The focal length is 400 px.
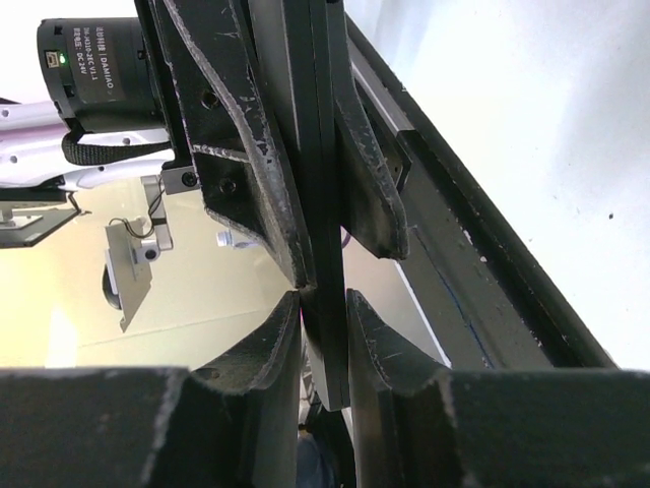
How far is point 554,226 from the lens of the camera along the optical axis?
259 mm

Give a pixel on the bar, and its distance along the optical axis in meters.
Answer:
(321, 193), 0.097 meters

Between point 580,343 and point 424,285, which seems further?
point 424,285

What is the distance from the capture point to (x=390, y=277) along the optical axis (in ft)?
1.64

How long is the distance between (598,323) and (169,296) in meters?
1.84

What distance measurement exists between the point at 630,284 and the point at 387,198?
204 millimetres

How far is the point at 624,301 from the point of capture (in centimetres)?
22.2

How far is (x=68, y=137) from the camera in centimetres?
20.4

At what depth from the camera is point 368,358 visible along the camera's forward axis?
0.08 meters

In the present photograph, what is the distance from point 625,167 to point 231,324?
1.91 m

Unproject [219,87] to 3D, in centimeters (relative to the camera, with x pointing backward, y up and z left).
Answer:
(-9.7, 3.9, 2.7)

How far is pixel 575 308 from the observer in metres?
0.25

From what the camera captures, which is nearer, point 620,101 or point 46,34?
point 46,34

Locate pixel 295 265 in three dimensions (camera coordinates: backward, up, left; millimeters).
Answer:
(-87, -4, 7)

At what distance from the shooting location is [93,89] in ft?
0.63

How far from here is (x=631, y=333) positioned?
22.1 cm

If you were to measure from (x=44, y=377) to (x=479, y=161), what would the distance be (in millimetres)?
329

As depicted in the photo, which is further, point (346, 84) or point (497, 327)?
point (497, 327)
